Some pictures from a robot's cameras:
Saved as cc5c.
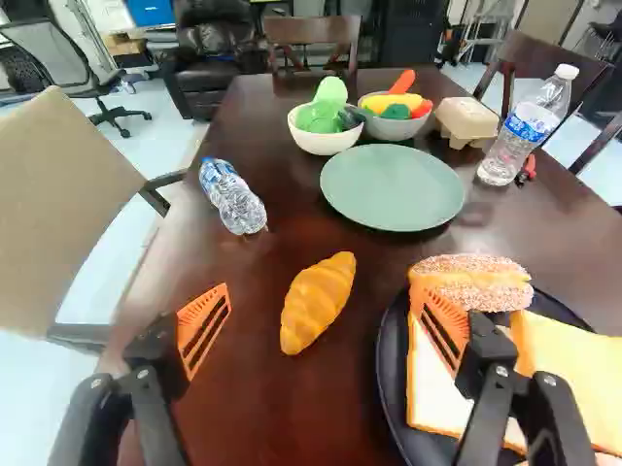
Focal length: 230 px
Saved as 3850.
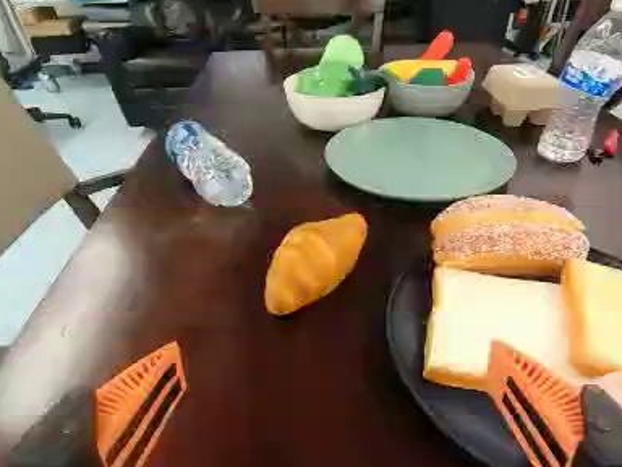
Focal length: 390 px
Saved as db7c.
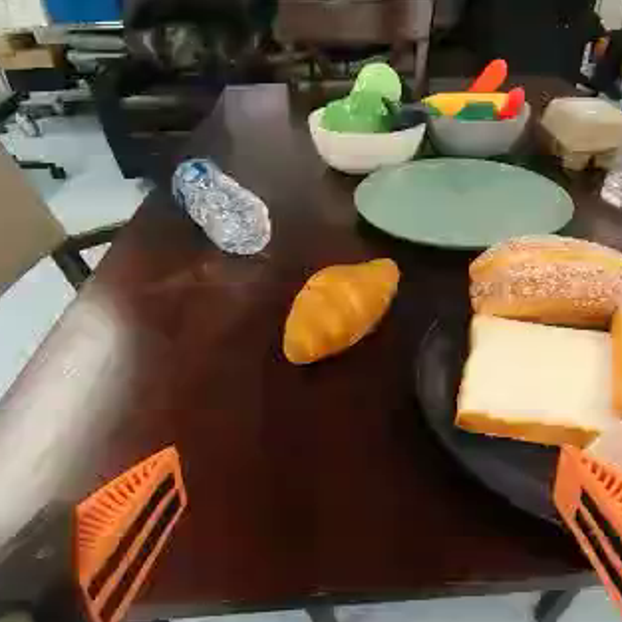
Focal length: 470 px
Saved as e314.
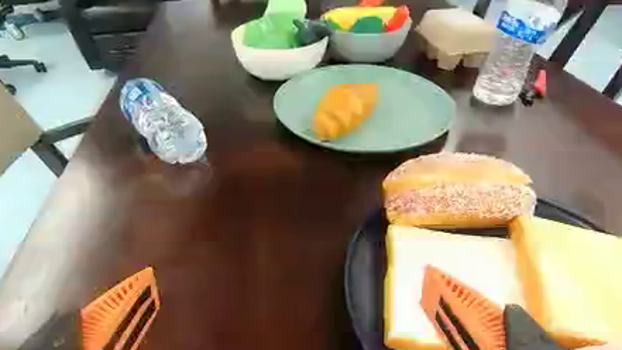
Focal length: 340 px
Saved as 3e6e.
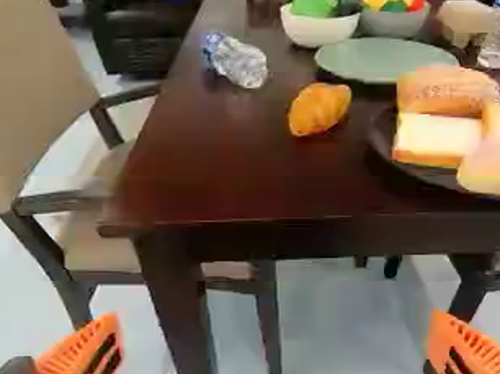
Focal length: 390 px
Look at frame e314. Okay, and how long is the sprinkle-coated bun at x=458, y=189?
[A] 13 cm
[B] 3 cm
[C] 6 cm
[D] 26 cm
[A] 13 cm
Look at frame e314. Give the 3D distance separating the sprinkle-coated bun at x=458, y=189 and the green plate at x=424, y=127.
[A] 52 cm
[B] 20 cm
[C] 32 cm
[B] 20 cm
